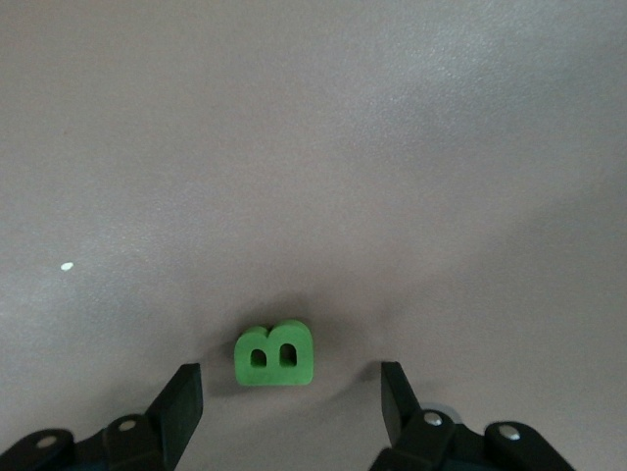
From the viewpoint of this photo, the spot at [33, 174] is 15.2cm away.
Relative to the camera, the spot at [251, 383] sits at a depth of 14.9cm.
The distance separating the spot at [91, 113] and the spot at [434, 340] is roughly 16.5cm.
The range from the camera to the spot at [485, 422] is 15.9cm.
